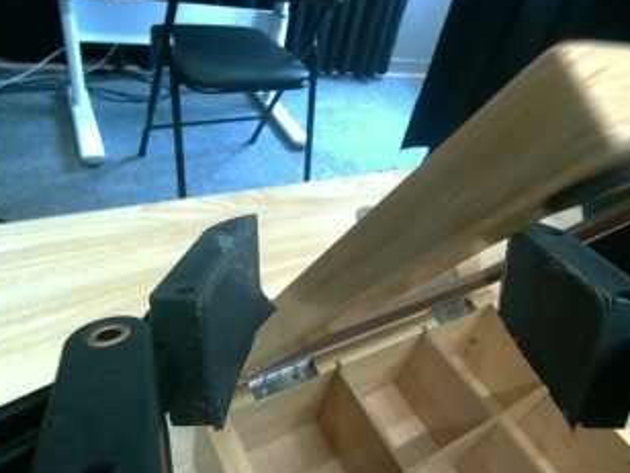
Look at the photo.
more remote of pixel (307,11) and pixel (408,347) = pixel (307,11)
camera depth of pixel (538,428) (m) = 0.300
estimated depth of pixel (232,60) (m) = 1.193
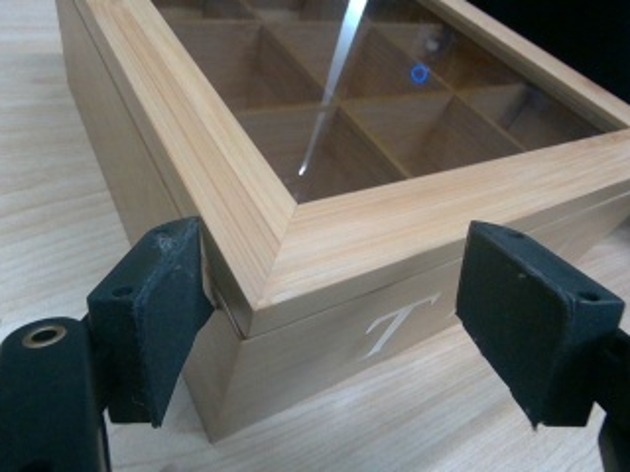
more remote of pixel (247,59) and pixel (290,217) = pixel (247,59)
camera depth of pixel (10,199) (m) = 0.186
estimated depth of pixel (497,441) (m) = 0.171
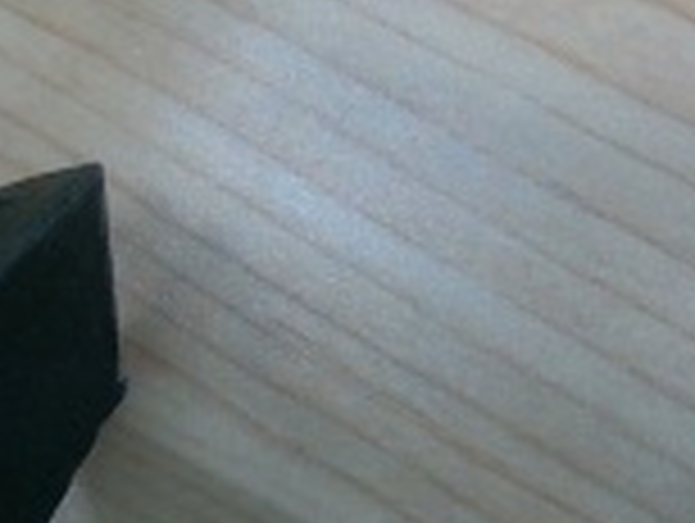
more remote of pixel (224,407) and pixel (124,11) = pixel (124,11)
camera depth of pixel (570,75) (m) = 0.116
estimated depth of pixel (320,434) (m) = 0.102
